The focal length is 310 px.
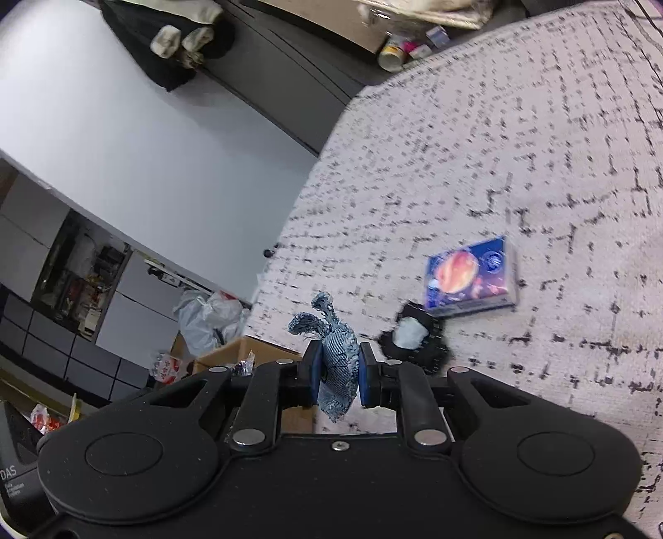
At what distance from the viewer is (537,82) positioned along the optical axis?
25.5 cm

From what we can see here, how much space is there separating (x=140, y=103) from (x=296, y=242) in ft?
4.218

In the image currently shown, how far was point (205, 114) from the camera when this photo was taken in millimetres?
1305

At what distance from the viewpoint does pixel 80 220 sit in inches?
79.95

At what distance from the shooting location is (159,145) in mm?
1170

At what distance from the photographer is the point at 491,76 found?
32.4 cm

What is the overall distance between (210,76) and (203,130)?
0.331 metres

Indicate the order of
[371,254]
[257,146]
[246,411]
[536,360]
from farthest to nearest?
[257,146] > [371,254] > [536,360] > [246,411]

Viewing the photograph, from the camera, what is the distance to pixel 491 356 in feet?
0.621

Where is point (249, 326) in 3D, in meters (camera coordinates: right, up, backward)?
(-0.152, -0.088, -0.496)

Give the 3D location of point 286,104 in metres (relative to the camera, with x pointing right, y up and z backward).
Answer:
(-0.277, 0.862, -1.400)

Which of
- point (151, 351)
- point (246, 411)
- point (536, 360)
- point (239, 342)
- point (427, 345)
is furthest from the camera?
point (151, 351)

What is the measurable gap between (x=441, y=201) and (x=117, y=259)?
2722 mm

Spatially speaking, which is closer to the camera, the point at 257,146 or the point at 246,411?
the point at 246,411

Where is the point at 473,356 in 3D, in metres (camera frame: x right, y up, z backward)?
(0.096, -0.060, -0.203)

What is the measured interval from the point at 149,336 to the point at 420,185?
2540mm

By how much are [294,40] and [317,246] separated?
605 millimetres

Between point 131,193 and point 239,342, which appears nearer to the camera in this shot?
point 239,342

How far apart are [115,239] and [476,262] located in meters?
2.818

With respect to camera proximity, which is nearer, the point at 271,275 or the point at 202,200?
the point at 271,275

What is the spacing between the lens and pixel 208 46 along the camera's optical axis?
3.120 ft

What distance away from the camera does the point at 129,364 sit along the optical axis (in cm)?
237.9

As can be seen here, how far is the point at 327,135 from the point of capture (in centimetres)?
153.4
